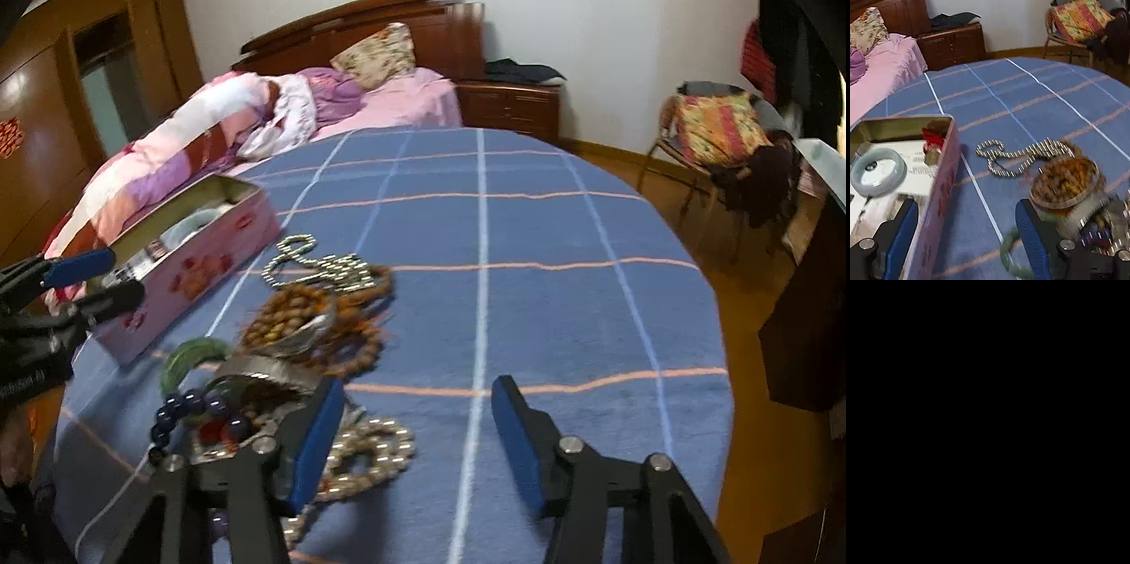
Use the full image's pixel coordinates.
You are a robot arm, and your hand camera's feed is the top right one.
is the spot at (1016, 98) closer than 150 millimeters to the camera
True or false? false
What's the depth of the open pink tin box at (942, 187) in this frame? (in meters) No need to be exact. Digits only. 0.18
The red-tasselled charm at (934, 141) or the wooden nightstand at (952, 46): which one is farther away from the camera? wooden nightstand
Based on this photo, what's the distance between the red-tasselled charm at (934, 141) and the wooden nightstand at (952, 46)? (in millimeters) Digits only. 1545
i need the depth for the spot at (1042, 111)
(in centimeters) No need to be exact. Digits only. 31
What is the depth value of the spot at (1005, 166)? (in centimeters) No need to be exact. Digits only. 24
